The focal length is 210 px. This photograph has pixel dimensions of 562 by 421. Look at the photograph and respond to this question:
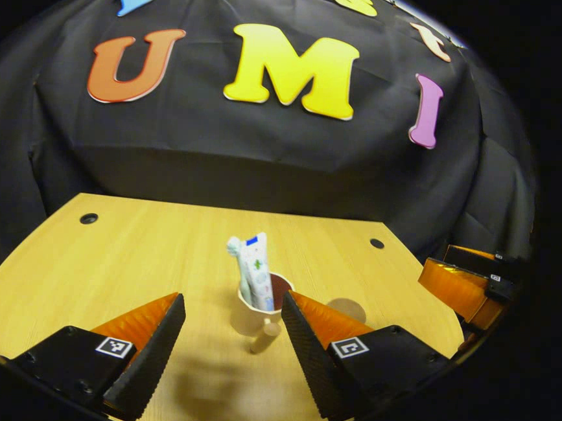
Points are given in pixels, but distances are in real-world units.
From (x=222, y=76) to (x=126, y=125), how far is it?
0.915 ft

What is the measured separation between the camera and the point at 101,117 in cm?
34.0

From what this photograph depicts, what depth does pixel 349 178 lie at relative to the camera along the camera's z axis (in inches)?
21.96

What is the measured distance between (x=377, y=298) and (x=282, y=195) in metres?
0.378

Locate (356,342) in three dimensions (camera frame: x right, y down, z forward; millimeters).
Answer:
(38, 65, 71)

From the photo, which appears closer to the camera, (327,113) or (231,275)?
(231,275)

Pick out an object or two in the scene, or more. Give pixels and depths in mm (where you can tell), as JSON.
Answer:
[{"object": "white toothpaste tube", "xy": [258, 273], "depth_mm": 207}, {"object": "cream cup", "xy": [249, 316], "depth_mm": 214}, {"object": "round brown coaster", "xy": [347, 309], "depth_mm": 335}, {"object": "wooden desk", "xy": [84, 272], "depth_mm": 237}, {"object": "toothbrush", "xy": [234, 249]}]

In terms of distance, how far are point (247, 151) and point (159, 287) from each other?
0.385 meters

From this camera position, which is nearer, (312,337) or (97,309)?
(312,337)

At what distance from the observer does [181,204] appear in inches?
20.76

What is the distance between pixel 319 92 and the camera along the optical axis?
1.413ft

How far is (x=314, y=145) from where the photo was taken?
1.619ft

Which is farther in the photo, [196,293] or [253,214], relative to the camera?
[253,214]

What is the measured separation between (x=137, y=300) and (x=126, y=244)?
0.166m

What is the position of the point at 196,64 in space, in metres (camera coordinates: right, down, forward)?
(-0.176, -0.405, 0.352)

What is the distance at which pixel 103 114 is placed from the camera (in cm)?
33.9

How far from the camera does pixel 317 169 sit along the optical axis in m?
0.527

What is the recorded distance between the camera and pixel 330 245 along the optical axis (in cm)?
52.4
